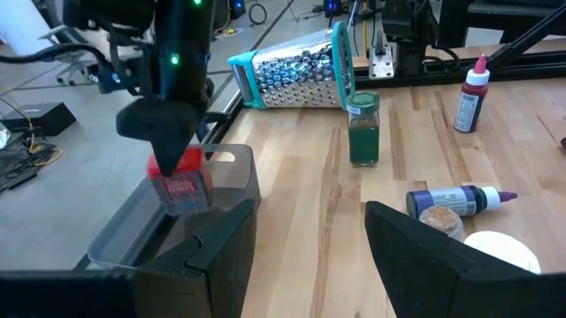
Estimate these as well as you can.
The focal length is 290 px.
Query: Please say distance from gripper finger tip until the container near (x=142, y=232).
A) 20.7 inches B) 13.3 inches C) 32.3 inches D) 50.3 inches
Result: B)
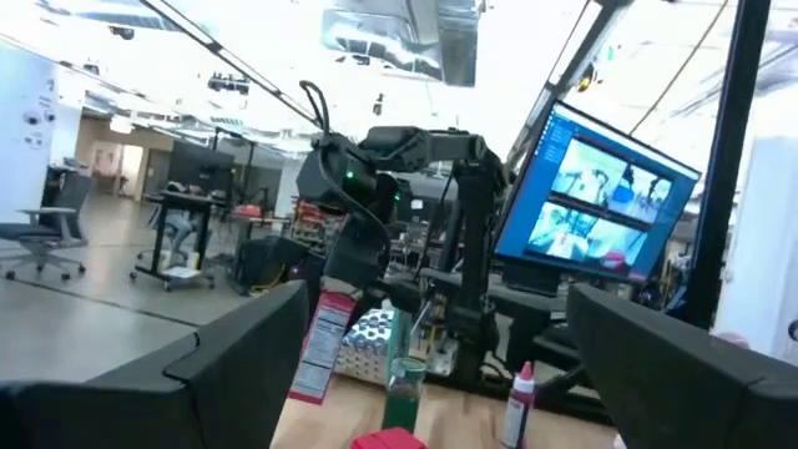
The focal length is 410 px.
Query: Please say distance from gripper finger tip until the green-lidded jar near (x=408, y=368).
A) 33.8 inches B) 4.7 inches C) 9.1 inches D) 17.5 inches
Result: D)
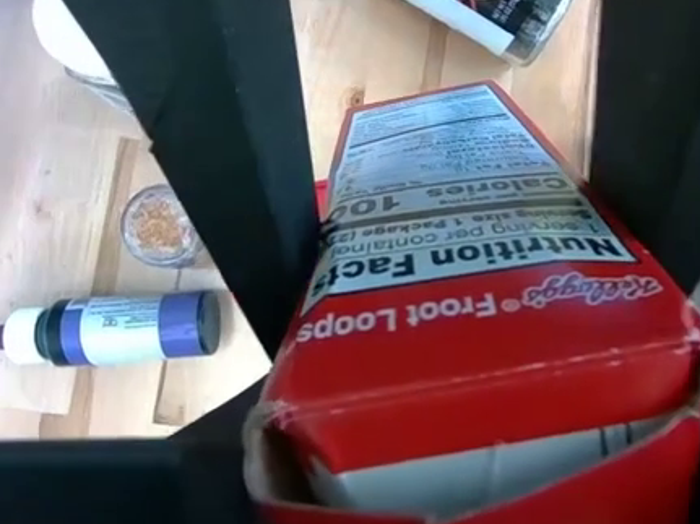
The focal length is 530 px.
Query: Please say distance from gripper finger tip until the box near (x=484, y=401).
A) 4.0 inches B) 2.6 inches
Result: B)
